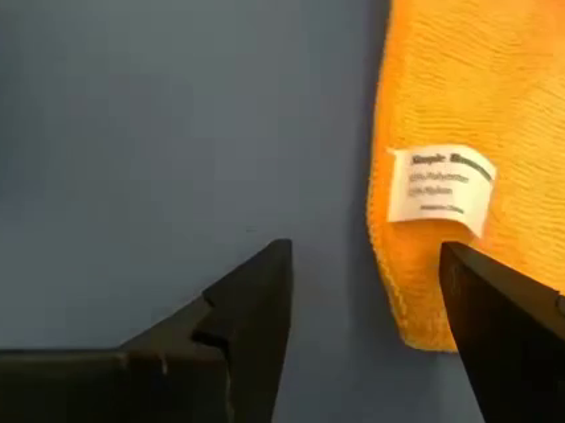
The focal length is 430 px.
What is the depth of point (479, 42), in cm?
13.2
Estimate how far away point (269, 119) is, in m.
0.112
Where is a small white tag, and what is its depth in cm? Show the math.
Pixel: (445, 173)
Opposite edges: (393, 178), (489, 194)
Span in pixels = sqrt((489 - 393)^2 + (194 - 178)^2) = 97 px
Physical span ≈ 2.5 cm
Depth = focal length * physical span / span in pixels = 430 * 2.5 / 97 = 11.1 cm
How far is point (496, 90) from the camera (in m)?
0.129
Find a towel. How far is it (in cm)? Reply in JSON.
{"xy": [563, 65], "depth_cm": 13.6}
